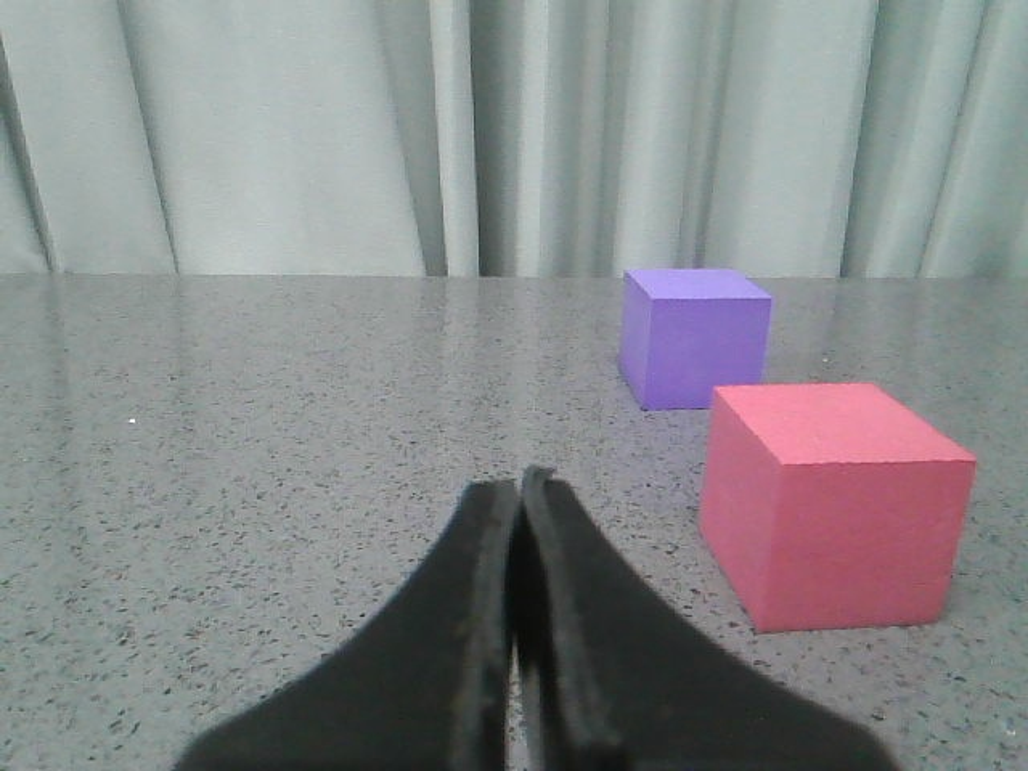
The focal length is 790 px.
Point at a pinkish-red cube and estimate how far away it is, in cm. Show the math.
Pixel: (832, 505)
Edge pixels: (701, 507), (964, 507)
Apparent size = 964 − 701 = 263 px
Physical size ≈ 8.5 cm
Distance = focal length × physical size ÷ apparent size = 790 × 8.5 ÷ 263 = 25.5 cm
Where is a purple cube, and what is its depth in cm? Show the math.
Pixel: (694, 325)
Edge pixels: (622, 338), (765, 341)
Apparent size = √((765 − 622)² + (341 − 338)²) = 143 px
Physical size ≈ 7.7 cm
Distance = focal length × physical size ÷ apparent size = 790 × 7.7 ÷ 143 = 42.5 cm
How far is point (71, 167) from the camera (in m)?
0.60
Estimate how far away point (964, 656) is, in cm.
23.8
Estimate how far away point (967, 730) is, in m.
0.21
